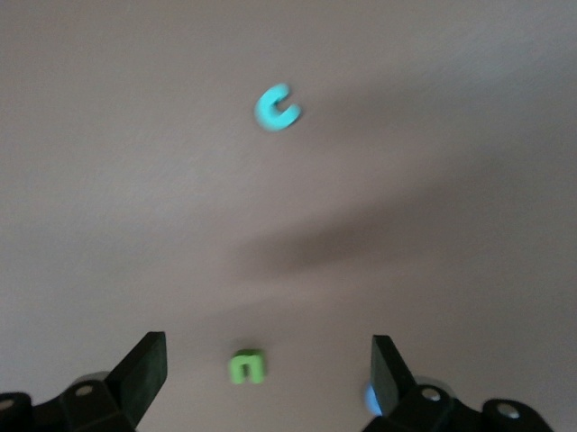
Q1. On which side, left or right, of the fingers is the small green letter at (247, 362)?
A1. That's left.

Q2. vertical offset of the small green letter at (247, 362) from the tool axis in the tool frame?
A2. The small green letter at (247, 362) is 58 millimeters down.

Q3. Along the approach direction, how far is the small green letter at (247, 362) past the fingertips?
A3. Roughly 102 millimeters ahead of the tips.

